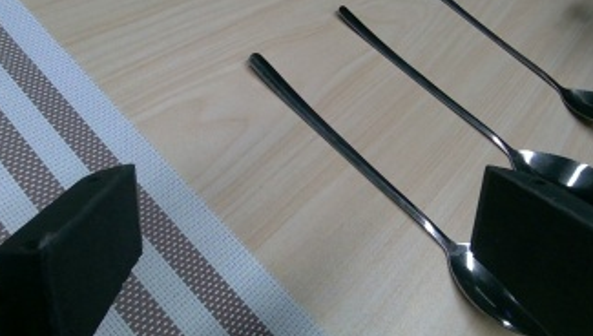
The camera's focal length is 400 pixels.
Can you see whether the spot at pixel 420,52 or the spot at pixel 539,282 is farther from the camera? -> the spot at pixel 420,52
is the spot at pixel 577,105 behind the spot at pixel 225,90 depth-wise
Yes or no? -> yes
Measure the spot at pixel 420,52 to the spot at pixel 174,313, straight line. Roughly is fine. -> about 21 centimeters
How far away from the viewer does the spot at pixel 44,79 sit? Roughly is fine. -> about 17 centimeters
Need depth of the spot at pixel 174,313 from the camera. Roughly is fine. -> about 14 centimeters
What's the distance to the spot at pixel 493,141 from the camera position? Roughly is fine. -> about 23 centimeters
